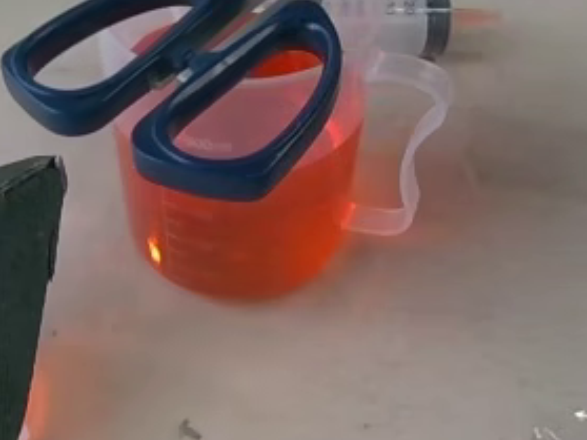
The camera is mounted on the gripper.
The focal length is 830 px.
The surface at [249, 344] is less than 70 centimeters from camera, true?
yes

The surface at [312, 329] is less than 60 centimeters from camera, true?
yes

The surface at [558, 281] is less than 70 centimeters from camera, true?
yes

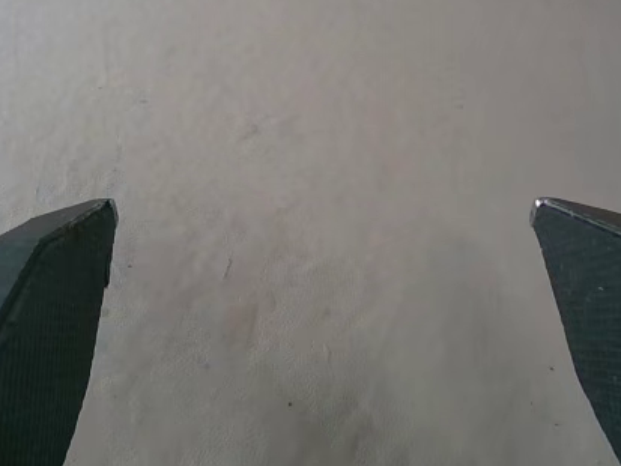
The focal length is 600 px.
The surface at [262, 181] is less than 30 centimeters from camera, true?
yes

The surface at [372, 178] is less than 30 centimeters from camera, true?
yes

The surface at [134, 346] is less than 20 centimeters from camera, true?
yes

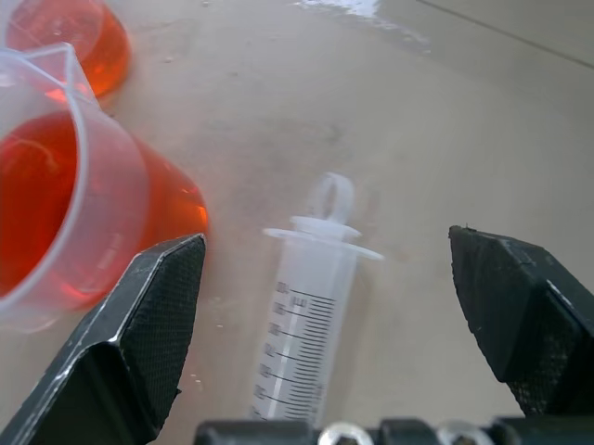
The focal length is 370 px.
The surface at [457, 15] is less than 13 centimeters from camera, true?
no

The surface at [172, 326] is less than 4 centimeters from camera, true?
no

The surface at [264, 32] is less than 40 centimeters from camera, true?
yes

